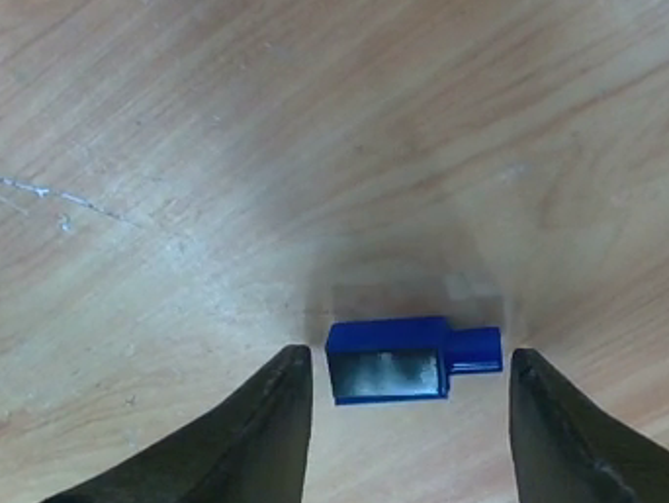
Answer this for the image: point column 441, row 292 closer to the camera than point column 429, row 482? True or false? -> True
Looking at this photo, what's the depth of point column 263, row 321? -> 15.7 cm
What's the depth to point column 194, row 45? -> 13.0 cm
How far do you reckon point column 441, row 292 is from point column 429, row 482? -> 5.3 cm
